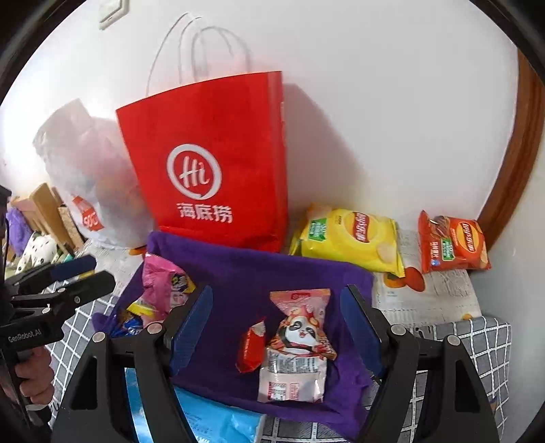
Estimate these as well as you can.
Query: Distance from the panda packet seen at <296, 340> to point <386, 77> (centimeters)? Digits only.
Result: 35.9
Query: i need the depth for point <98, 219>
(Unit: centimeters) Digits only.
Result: 29.1
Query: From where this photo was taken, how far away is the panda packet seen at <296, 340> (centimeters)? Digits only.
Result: 19.6
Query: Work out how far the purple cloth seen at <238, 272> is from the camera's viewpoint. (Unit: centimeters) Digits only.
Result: 30.9
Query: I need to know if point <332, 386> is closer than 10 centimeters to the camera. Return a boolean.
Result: False
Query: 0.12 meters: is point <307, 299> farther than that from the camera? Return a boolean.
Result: True
